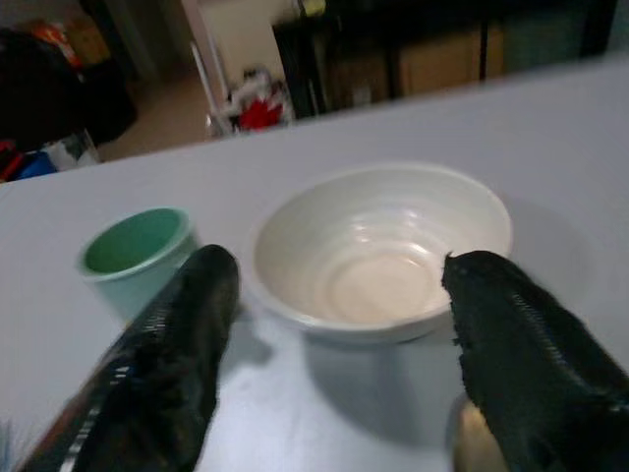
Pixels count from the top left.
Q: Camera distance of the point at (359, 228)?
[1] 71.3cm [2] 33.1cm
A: 2
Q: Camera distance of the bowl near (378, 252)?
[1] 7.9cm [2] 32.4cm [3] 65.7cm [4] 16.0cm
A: 2
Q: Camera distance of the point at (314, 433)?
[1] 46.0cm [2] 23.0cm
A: 2
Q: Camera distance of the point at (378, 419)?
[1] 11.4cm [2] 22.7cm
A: 2
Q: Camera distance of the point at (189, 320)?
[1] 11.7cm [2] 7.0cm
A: 2
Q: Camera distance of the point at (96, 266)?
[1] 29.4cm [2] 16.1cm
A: 1
